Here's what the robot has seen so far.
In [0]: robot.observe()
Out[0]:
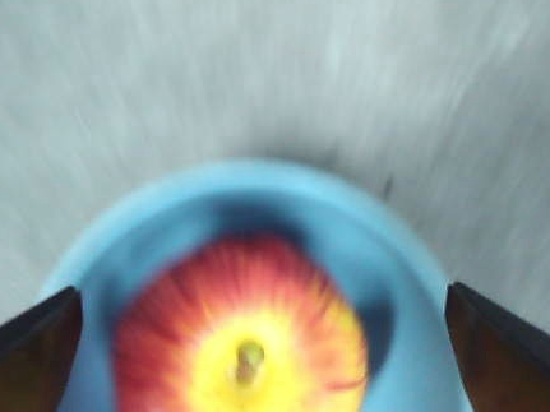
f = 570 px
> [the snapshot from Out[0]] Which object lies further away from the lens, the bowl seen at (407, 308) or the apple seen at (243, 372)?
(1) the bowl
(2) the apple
(1) the bowl
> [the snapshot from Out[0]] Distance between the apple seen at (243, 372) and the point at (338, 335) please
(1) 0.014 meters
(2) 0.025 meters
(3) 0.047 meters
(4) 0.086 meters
(2) 0.025 meters
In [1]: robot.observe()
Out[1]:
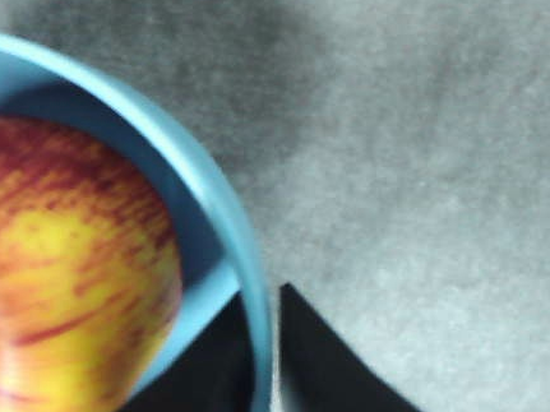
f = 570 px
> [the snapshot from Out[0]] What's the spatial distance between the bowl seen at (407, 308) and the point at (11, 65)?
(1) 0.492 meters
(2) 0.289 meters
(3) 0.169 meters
(3) 0.169 meters
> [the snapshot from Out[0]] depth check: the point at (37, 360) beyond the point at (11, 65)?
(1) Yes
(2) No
(2) No
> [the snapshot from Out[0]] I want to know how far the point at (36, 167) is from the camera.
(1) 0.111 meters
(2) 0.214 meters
(2) 0.214 meters
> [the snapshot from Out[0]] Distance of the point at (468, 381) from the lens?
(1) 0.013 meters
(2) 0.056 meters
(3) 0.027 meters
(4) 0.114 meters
(4) 0.114 meters
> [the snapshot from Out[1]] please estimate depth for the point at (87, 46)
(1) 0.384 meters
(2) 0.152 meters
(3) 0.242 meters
(2) 0.152 meters
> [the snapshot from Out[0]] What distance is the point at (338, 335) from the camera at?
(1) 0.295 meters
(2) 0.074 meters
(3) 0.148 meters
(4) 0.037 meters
(3) 0.148 meters
